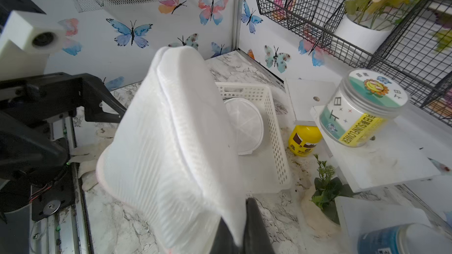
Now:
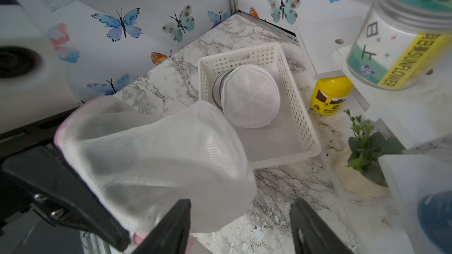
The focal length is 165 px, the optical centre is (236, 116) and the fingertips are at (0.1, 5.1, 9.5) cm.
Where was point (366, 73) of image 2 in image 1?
[331, 130]
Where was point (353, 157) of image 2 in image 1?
[317, 194]
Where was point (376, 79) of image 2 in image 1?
[338, 135]
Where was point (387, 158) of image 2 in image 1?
[341, 199]
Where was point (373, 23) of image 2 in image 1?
[338, 97]
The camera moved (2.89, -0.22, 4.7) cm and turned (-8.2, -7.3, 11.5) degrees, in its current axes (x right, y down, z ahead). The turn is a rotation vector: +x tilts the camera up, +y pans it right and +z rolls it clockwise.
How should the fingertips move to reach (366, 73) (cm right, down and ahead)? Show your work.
Same point in image 1: (331, 130)
Lens distortion: small, but non-square pixels can throw off triangulation
Estimated depth ≈ 20.3 cm
Right of the camera ≈ 16.1 cm
Down from the camera ≈ -4.9 cm
Offset = (right, down, depth) - fingertips = (16.1, -4.9, 20.3) - (0.1, 5.1, 9.5) = (16.0, -10.0, 10.8) cm
Is that point where the fingertips would close? no
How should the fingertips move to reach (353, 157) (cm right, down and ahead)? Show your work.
Same point in image 1: (317, 194)
Lens distortion: small
With the camera's turn undone = (317, 194) rotated by (8.2, 7.3, -11.5) degrees = (352, 152)
Disparity in y = 152 - 157 = -5 px, too small to triangulate
Estimated depth ≈ 27.3 cm
Right of the camera ≈ 19.5 cm
Down from the camera ≈ 6.4 cm
Offset = (right, down, depth) - fingertips = (19.5, 6.4, 27.3) - (0.1, 5.1, 9.5) = (19.4, 1.3, 17.8) cm
Is that point where the fingertips would close? no
